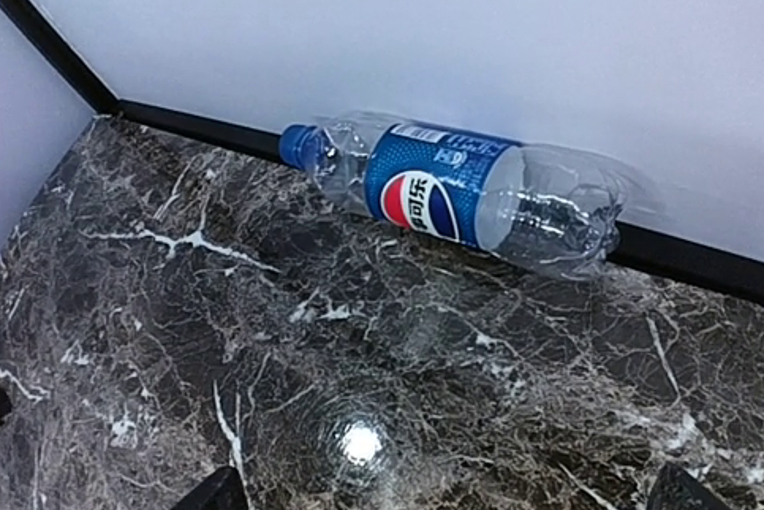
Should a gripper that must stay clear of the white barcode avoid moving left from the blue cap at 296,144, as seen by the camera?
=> no
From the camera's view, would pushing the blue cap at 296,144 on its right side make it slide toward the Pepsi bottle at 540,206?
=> no
